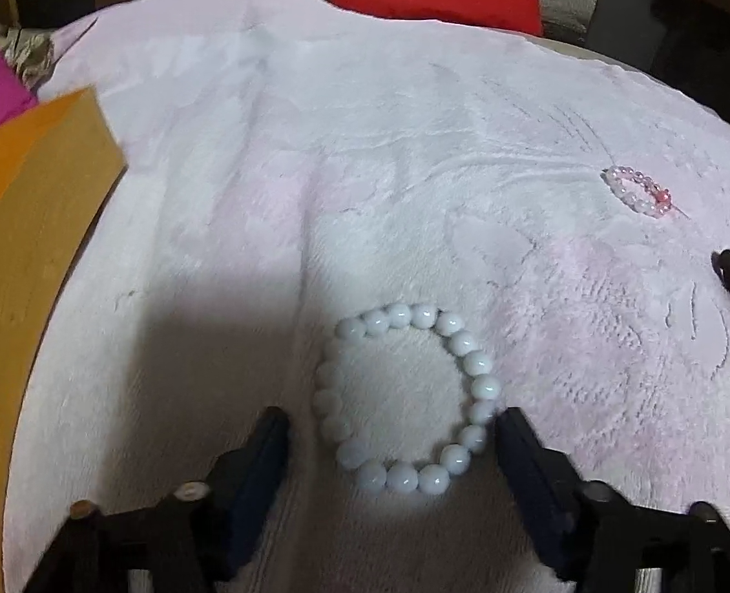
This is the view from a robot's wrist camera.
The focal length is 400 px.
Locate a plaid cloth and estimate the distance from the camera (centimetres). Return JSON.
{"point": null, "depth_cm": null}

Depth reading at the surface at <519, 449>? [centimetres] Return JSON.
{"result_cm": 9.3}

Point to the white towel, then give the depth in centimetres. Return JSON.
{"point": [391, 179], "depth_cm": 19.2}

